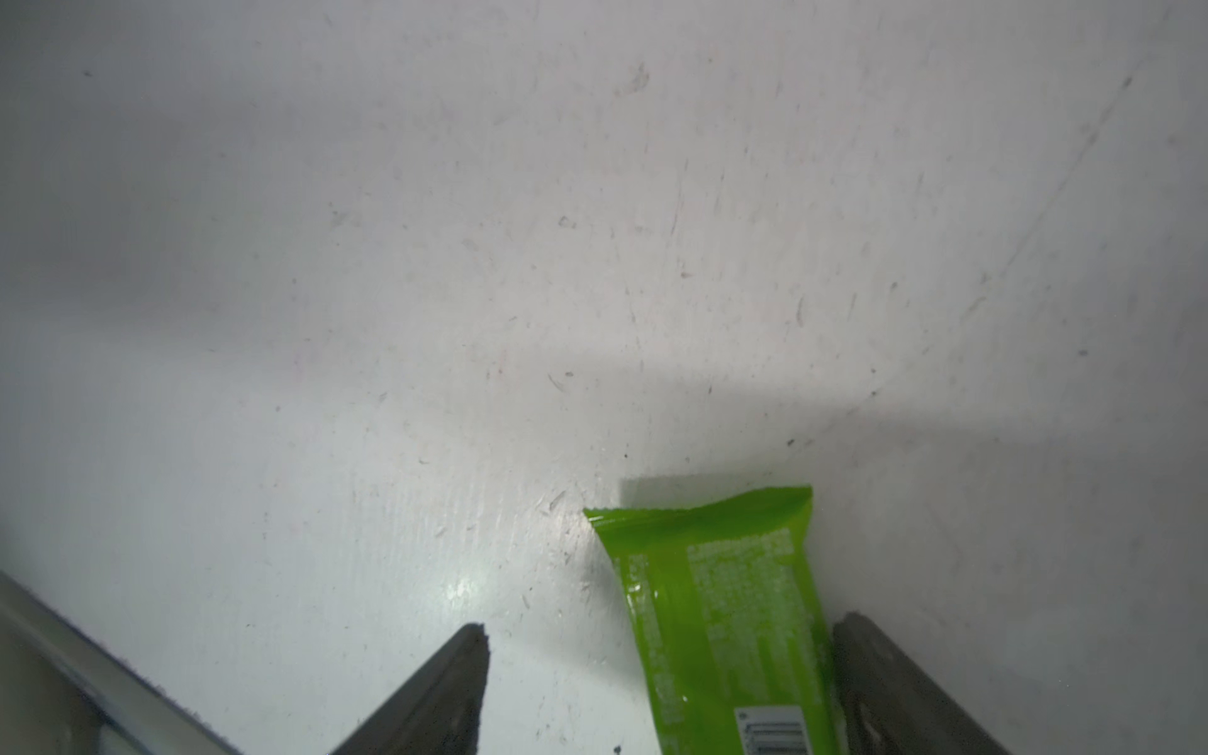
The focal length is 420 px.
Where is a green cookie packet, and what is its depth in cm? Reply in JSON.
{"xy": [711, 567], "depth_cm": 8.9}
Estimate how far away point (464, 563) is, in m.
0.13
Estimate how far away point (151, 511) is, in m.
0.19
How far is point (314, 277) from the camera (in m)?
0.15
